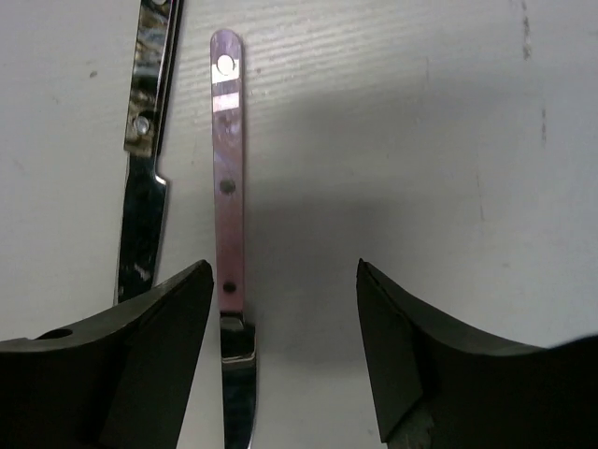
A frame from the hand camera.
Find the depth of the dark-handled knife at (148,140). Measure in m.
Answer: 0.146m
What's the depth to the pink-handled knife at (228,168), in m?
Answer: 0.154m
In this picture, how far from the camera is the surface at (414,231), in m?
Answer: 0.165m
In this picture, how far from the camera is the surface at (9,123), in m?
Answer: 0.151m
Range to the surface at (122,309), in m?
Answer: 0.094m
Say the depth of the surface at (194,128). Measure in m.
Answer: 0.151m
